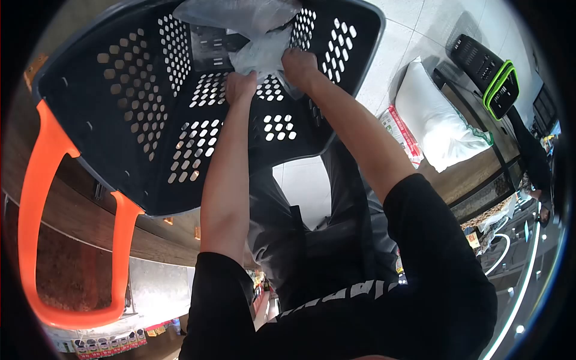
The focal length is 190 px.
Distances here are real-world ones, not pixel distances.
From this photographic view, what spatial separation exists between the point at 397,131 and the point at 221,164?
116.6cm

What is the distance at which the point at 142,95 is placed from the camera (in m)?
0.255

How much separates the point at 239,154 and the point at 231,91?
0.547 ft

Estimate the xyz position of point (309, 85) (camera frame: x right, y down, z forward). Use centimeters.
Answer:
(4.5, -17.6, 31.3)

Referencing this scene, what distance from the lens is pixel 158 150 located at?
0.364m

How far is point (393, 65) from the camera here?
73.7 centimetres

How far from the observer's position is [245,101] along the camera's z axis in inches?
13.52

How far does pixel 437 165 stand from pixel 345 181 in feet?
2.919

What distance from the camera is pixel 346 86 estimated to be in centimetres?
31.1

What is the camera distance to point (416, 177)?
186 mm

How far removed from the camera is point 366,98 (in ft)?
3.165

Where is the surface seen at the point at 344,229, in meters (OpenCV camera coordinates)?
(0.146, 0.122, 0.423)

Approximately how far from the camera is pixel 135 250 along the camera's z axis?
0.970 feet

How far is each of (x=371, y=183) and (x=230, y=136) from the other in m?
0.237

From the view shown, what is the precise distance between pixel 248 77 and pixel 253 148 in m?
0.177

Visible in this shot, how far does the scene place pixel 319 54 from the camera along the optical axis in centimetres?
37.1

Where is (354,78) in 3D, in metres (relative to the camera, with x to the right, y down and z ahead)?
(0.126, -0.184, 0.284)

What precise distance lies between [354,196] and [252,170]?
0.258 metres
